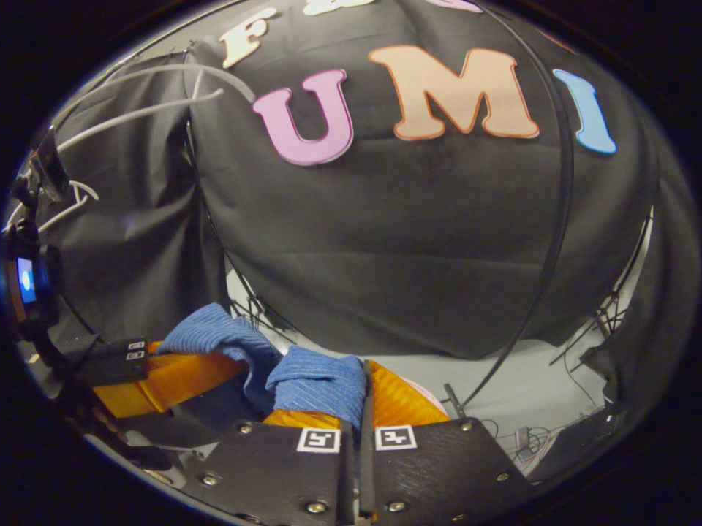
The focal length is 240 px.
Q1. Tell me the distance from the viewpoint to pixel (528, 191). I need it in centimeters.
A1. 42.1cm

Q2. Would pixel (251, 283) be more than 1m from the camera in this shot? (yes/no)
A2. No

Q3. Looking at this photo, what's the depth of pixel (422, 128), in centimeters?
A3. 42.6cm

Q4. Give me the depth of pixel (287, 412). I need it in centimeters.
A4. 8.0cm

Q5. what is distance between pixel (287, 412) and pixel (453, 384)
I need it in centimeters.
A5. 100.4cm

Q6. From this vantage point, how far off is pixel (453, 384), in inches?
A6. 31.7in

